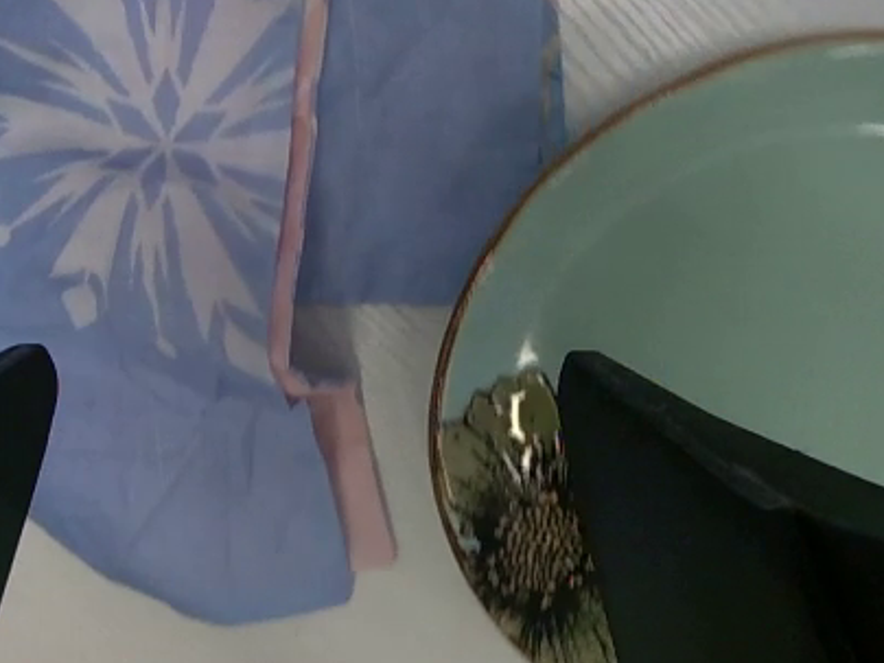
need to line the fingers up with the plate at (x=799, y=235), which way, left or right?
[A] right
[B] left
[A] right
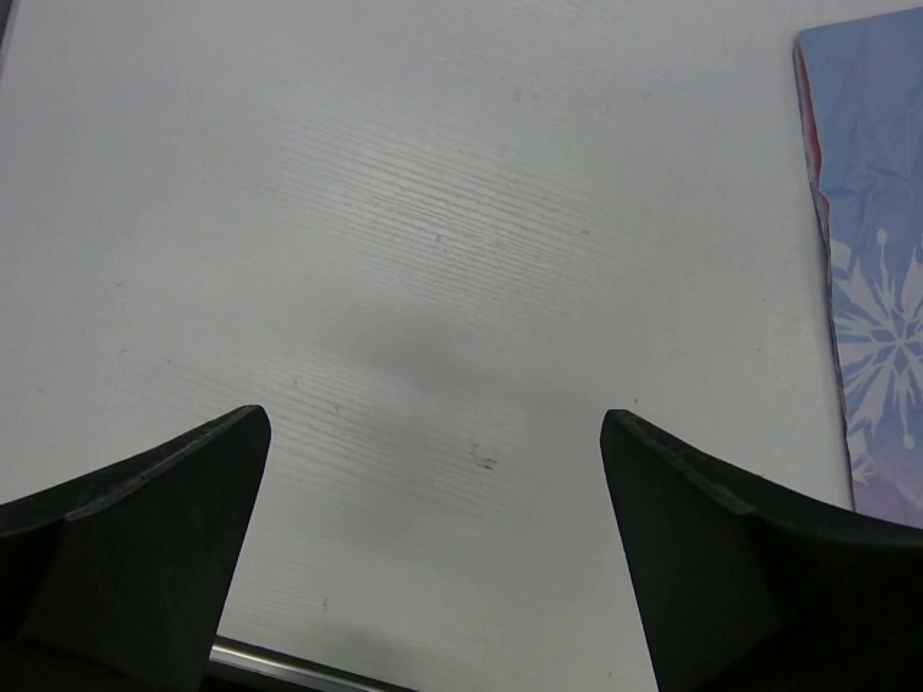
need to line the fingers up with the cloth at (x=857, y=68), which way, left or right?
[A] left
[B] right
[B] right
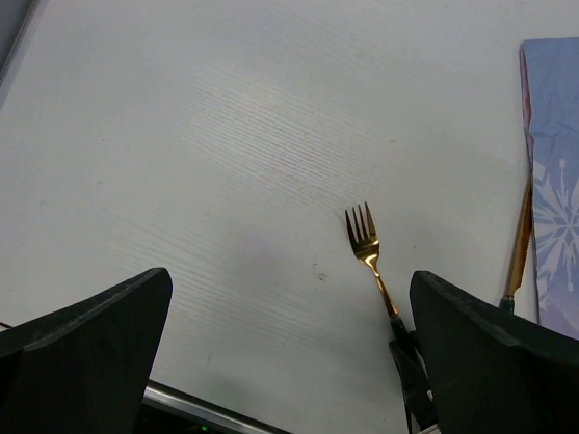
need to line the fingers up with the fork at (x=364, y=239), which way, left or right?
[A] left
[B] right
[B] right
